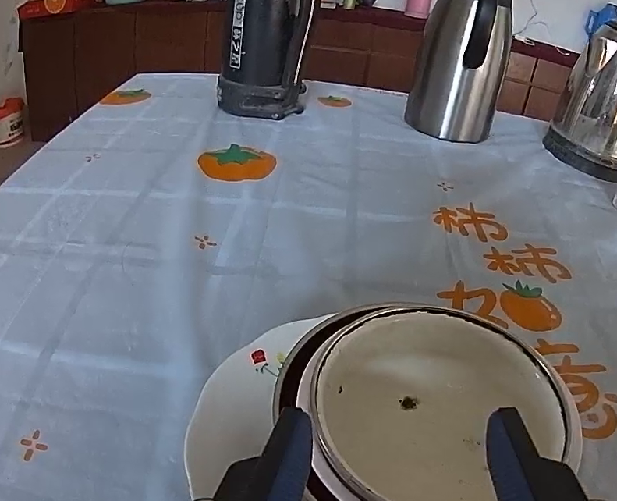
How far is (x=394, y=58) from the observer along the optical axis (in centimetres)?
215.1

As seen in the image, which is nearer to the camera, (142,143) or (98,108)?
(142,143)

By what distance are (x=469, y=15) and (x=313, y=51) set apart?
176.2 centimetres

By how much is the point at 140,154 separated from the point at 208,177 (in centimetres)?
11.3

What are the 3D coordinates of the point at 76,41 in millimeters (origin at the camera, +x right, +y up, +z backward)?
(-1278, 1119, -2190)

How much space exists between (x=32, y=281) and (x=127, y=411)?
0.539 ft

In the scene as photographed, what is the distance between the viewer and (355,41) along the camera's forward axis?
2121 mm

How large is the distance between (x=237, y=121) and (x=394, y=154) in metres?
0.216

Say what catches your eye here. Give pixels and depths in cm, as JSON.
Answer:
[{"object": "cream bowl", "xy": [438, 430], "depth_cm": 20.4}, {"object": "table", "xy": [79, 266], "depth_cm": 36.5}, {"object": "floral plate", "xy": [228, 445], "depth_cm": 20.4}]

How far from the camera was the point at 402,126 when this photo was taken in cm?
66.6

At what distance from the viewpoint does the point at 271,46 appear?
23.44 inches

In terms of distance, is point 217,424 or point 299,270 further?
point 299,270

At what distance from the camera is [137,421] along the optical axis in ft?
0.830

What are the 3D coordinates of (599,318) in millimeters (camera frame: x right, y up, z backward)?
(244, -54, -350)

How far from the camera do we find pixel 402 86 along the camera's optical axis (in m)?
2.228

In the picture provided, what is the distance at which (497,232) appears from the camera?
0.447 meters

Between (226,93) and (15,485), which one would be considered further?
(226,93)

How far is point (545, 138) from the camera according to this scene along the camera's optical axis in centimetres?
69.1
